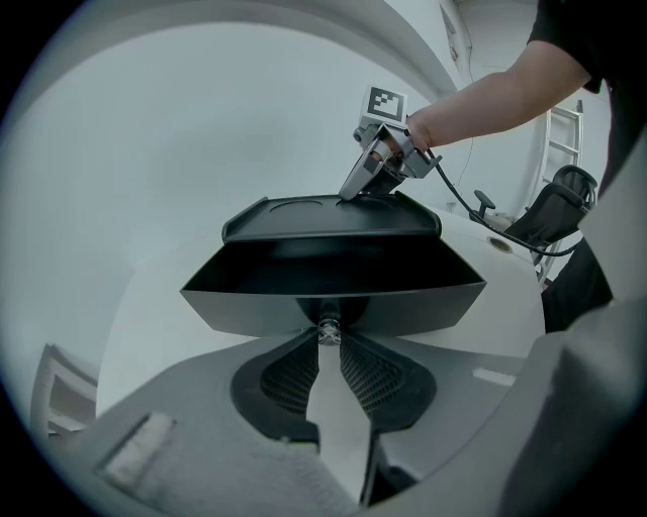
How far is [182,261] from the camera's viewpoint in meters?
0.25

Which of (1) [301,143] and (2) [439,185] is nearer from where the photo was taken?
(1) [301,143]

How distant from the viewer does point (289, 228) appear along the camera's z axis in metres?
0.17

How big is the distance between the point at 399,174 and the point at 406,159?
3.4 cm

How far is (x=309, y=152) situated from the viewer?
0.40m

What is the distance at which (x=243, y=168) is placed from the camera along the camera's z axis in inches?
12.74

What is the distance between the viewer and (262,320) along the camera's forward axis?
0.412ft

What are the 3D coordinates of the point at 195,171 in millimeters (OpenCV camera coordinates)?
(-292, -195, 257)

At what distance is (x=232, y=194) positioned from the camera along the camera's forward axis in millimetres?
337

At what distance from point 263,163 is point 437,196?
4.664 feet

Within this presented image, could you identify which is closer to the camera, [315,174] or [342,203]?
[342,203]

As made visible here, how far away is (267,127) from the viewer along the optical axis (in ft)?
0.99

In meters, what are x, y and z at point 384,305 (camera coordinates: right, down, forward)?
(0.048, 0.039, 0.116)

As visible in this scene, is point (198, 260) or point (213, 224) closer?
point (198, 260)

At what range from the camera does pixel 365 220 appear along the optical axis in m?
0.18

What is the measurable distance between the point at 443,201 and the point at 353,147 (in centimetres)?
132.4

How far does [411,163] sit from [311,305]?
0.25 metres

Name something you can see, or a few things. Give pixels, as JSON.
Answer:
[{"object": "small metal knob", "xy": [326, 330]}, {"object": "drawer", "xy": [334, 294]}]
